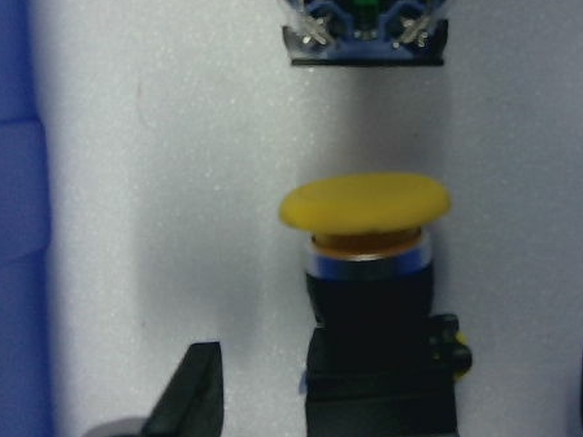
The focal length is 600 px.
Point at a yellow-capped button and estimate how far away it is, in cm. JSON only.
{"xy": [356, 204], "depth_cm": 13.7}
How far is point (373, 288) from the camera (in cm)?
13.0
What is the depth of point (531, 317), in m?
0.161
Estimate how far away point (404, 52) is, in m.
0.127
